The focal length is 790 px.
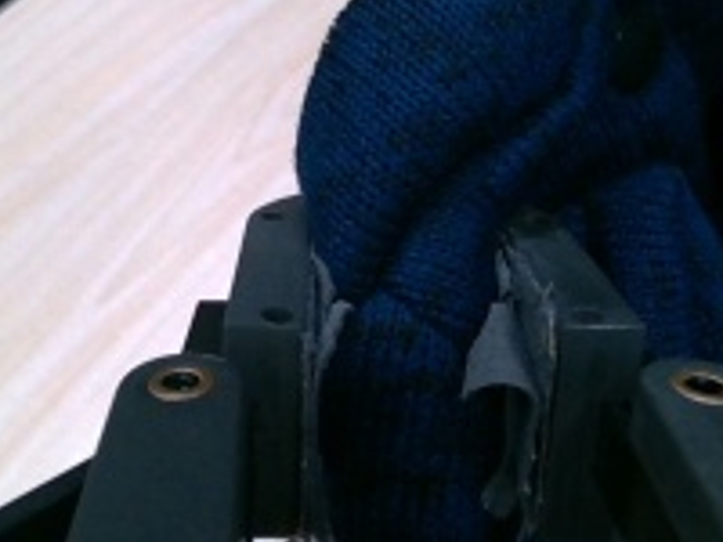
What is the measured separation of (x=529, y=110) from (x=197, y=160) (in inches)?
8.91

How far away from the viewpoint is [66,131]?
0.312 meters

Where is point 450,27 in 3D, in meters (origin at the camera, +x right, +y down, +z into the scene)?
(0.009, -0.025, 0.080)

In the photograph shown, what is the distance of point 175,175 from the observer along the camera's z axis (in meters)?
0.292

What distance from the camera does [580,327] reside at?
76 millimetres

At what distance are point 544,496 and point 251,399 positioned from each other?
0.031m

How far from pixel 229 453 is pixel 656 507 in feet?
0.125

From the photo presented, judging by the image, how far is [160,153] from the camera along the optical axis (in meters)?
0.299

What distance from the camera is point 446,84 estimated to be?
8.0 cm

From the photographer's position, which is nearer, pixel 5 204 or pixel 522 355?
pixel 522 355

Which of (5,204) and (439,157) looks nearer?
(439,157)

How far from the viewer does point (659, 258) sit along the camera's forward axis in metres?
0.093

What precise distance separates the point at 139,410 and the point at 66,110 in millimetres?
284

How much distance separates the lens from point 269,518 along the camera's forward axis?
0.083 metres

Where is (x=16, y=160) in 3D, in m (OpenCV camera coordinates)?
(-0.139, -0.044, 0.308)

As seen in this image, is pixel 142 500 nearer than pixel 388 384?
Yes

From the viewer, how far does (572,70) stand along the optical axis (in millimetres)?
86

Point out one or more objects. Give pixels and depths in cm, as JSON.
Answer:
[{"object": "knit", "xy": [406, 334], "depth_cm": 8.4}]
